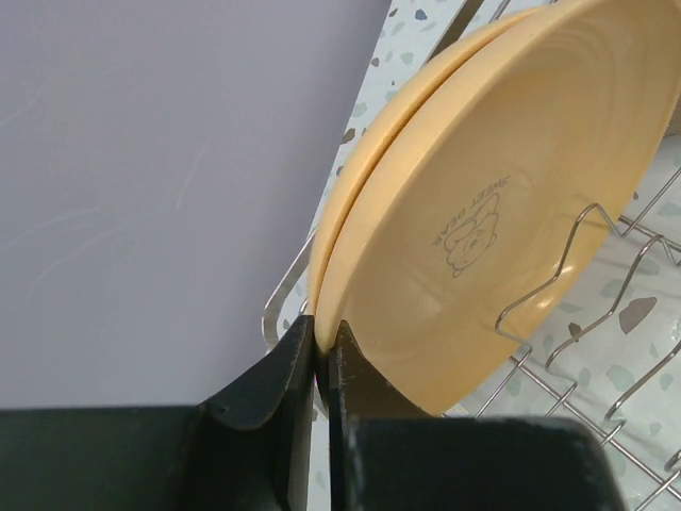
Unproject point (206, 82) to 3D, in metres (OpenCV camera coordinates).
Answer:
(-0.111, -0.139, 0.325)

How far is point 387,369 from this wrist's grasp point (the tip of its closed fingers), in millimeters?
60

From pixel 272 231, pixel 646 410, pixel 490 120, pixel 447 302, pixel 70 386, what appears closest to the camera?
pixel 490 120

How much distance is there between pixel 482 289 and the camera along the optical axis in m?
0.218

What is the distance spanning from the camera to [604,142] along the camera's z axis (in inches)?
7.29

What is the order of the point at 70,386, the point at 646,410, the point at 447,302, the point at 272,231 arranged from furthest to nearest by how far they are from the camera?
the point at 272,231 > the point at 70,386 > the point at 646,410 > the point at 447,302

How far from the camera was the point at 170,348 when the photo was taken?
1.230ft

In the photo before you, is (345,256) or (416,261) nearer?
(345,256)

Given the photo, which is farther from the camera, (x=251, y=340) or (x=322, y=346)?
(x=251, y=340)

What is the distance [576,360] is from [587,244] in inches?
3.48

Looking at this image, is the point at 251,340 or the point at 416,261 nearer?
the point at 416,261

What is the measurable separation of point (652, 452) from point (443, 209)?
20.8cm

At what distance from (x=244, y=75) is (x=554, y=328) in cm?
31.1

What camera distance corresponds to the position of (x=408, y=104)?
11.8 cm

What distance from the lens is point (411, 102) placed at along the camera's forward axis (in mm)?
117

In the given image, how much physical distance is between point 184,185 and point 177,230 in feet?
0.124

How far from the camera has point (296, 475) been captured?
0.272 feet

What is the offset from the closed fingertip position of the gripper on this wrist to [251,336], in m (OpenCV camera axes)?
(-0.093, 0.058, 0.290)

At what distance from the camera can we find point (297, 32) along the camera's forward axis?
0.374 metres

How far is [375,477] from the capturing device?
0.100ft

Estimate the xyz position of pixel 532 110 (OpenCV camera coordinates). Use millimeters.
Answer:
(69, -55, 153)

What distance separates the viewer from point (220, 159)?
355mm

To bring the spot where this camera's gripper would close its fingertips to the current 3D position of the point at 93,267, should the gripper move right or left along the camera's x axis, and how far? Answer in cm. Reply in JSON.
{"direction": "left", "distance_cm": 17.9}

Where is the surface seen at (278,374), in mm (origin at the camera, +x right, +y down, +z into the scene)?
(-15, 26, 93)

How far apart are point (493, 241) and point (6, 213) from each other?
28.6 centimetres

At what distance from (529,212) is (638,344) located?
129 millimetres

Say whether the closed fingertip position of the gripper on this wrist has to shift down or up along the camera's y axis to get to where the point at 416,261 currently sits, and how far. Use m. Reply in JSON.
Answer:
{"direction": "up", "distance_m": 0.023}
